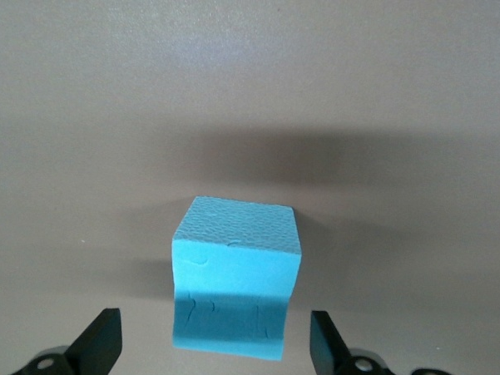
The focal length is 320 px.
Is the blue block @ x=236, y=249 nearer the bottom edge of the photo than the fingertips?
No.
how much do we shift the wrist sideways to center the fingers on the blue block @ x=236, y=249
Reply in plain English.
It comes to 0.9 cm right.
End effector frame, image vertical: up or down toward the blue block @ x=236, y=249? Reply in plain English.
Go up.
